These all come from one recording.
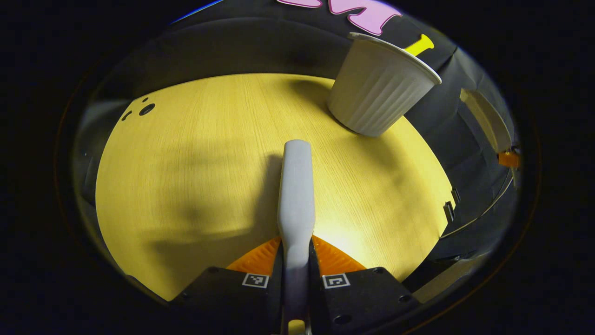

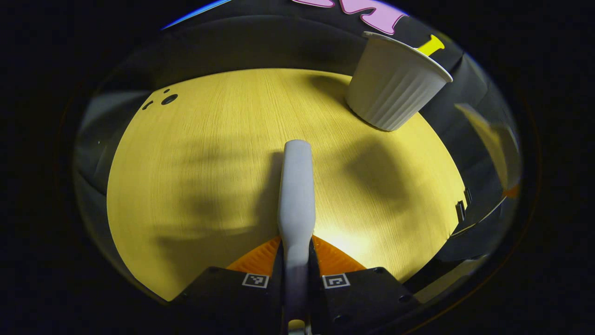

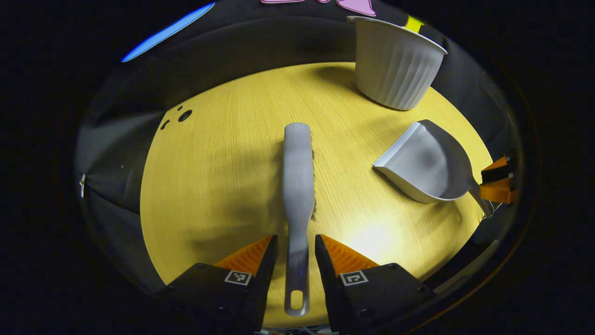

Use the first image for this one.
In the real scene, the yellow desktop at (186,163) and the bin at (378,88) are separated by 12.5 inches, point to point.
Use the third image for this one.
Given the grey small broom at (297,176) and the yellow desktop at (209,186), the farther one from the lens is the yellow desktop.
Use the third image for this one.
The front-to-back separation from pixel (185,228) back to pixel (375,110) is 3.2 inches.
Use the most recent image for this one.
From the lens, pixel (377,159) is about 7.9 inches away.
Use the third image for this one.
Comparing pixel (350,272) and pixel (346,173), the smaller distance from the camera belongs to pixel (350,272).
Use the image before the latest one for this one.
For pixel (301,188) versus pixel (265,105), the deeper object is pixel (265,105).
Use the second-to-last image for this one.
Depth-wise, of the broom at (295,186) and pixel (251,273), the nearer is pixel (251,273).
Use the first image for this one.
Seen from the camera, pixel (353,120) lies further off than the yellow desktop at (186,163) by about 3.8 inches.
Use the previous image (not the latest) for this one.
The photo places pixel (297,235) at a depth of 4.5 inches.
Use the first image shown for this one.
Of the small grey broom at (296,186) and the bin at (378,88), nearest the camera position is the small grey broom.
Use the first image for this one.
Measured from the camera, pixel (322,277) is 2.7 inches away.
